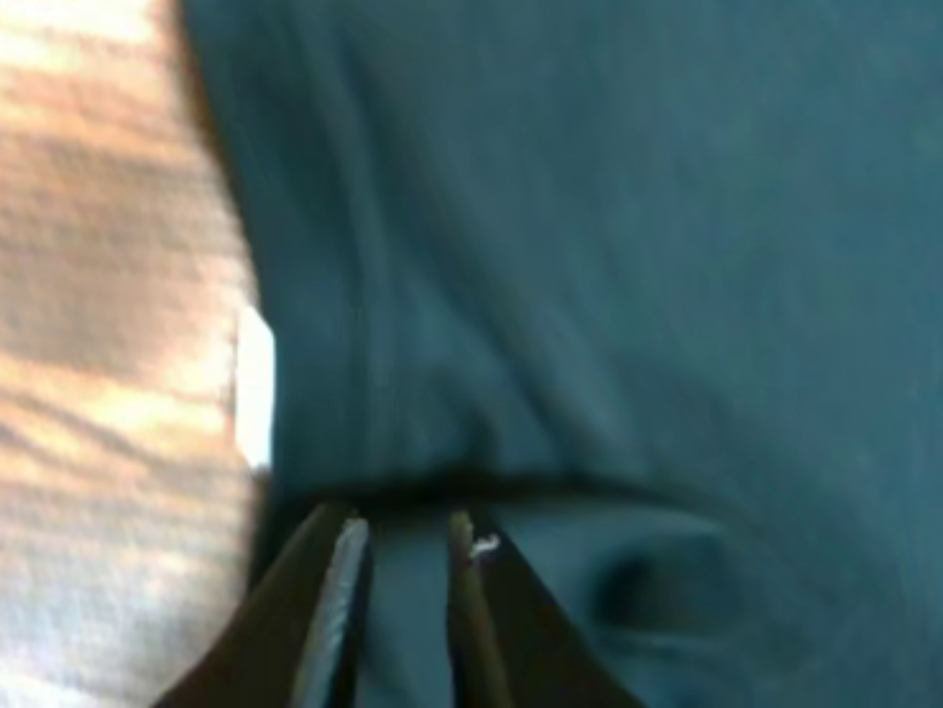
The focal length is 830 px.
What horizontal-and-vertical displacement aligns the gripper with the black T-shirt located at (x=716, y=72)?
a. right 68 mm / up 27 mm
b. left 68 mm / down 27 mm
c. right 68 mm / down 27 mm
d. left 68 mm / up 27 mm
a.

Would the black T-shirt remain out ahead of the end effector after it moves 70 mm forward?
a. Yes
b. No
a.

